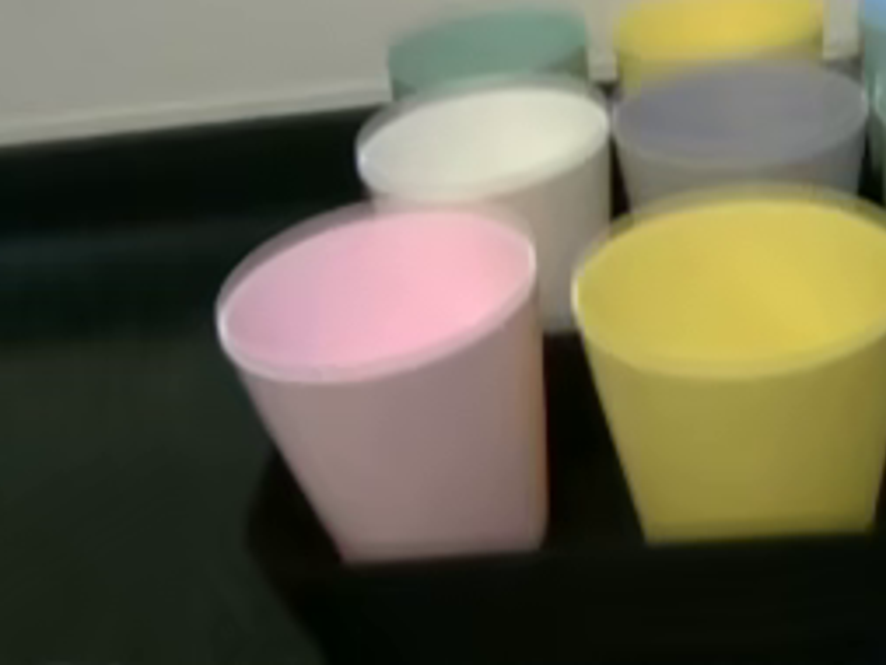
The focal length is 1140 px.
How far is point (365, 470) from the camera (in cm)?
25.4
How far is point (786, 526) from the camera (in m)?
0.259
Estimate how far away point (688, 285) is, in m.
0.279
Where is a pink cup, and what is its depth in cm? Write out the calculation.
Position in the image: (379, 320)
Edges: (374, 210), (389, 556)
Span in the image = sqrt((389 - 374)**2 + (556 - 210)**2) = 346 px
Actual span ~ 8.4 cm
Distance from the camera = focal length * actual span / span in the image = 1140 * 8.4 / 346 = 27.7 cm
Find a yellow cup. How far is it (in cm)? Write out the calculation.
Position in the image: (747, 288)
Edges: (740, 191), (758, 533)
Span in the image = sqrt((758 - 740)**2 + (533 - 191)**2) = 342 px
Actual span ~ 8.2 cm
Distance from the camera = focal length * actual span / span in the image = 1140 * 8.2 / 342 = 27.3 cm
